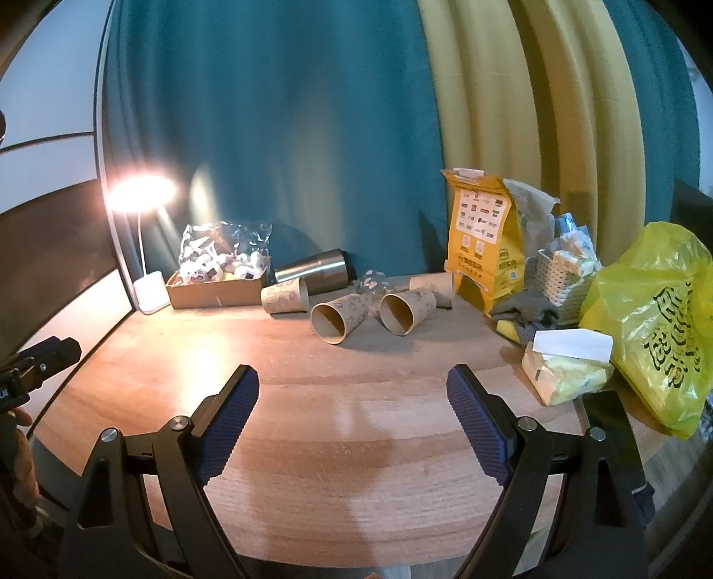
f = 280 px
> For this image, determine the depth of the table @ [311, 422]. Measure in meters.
The distance between the lens and the table @ [311, 422] is 0.305 m.
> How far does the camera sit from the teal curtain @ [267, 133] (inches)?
The camera sees the teal curtain @ [267, 133] at a depth of 20.0 in.
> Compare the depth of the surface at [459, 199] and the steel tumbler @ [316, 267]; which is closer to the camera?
Between the surface at [459, 199] and the steel tumbler @ [316, 267], the lens is nearest to the surface at [459, 199].
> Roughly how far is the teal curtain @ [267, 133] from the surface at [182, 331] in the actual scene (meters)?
The straight-line distance between the teal curtain @ [267, 133] and the surface at [182, 331] is 0.462 m.
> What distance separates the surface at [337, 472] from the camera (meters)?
From where the picture was taken, the surface at [337, 472] is about 0.242 m away.
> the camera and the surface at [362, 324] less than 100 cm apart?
Yes
